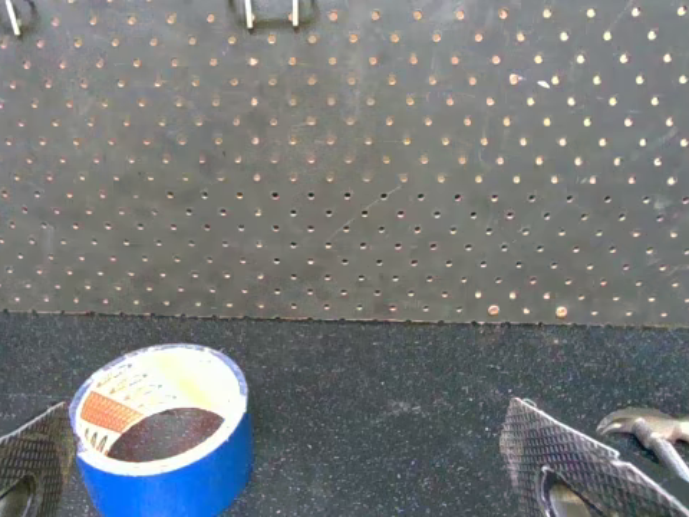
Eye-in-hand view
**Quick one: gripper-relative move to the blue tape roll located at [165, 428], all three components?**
0.078 metres left, 0.153 metres down and 0.132 metres forward

